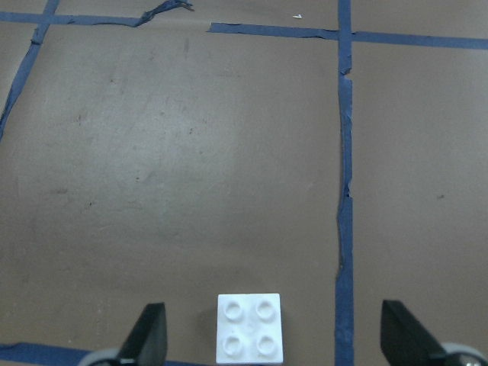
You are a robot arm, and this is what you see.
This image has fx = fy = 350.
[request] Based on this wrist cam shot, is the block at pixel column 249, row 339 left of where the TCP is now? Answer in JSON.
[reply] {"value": true}
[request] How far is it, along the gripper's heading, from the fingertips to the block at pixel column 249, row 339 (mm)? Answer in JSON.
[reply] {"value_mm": 6}
